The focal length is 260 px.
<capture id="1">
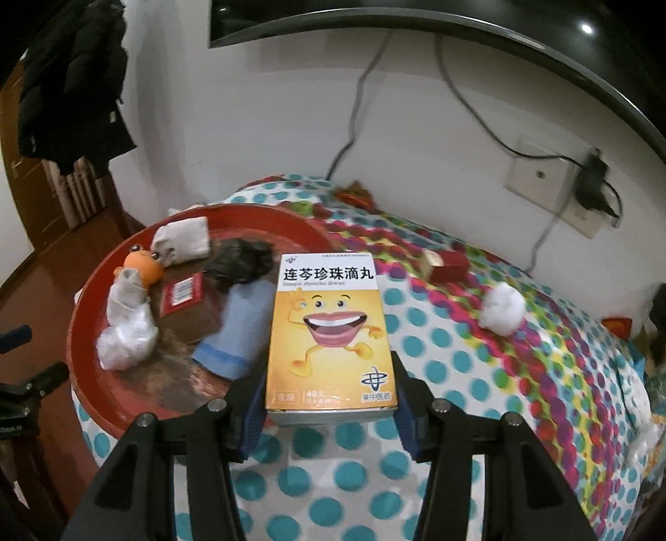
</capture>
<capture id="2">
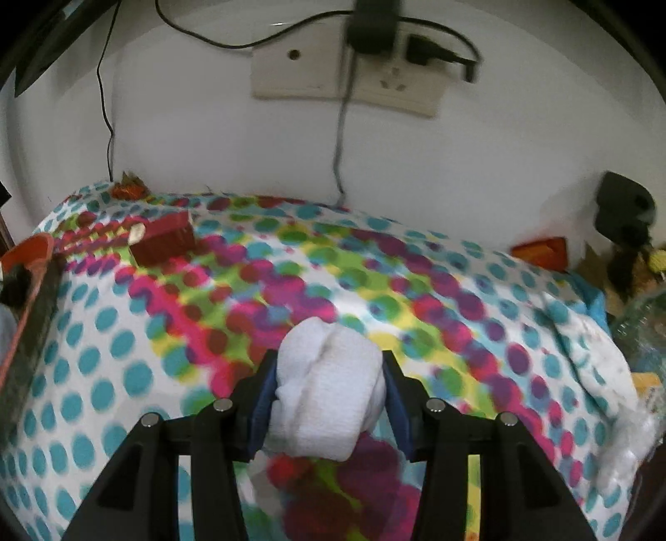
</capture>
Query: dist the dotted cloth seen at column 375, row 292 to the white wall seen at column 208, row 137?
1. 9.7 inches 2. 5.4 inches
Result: 1. 9.7 inches
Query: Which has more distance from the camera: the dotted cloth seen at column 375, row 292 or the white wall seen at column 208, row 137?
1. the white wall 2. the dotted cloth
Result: 1. the white wall
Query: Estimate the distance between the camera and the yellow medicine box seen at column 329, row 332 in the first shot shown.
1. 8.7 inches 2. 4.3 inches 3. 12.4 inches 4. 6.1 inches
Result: 2. 4.3 inches
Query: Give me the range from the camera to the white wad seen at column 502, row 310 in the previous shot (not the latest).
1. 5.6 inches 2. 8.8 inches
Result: 2. 8.8 inches
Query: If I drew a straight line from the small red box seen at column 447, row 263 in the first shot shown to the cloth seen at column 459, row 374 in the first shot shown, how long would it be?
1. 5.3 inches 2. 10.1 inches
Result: 1. 5.3 inches
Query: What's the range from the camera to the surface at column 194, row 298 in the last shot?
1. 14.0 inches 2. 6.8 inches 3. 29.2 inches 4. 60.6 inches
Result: 2. 6.8 inches
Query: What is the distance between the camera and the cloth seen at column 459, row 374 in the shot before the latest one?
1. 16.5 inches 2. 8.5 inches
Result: 2. 8.5 inches
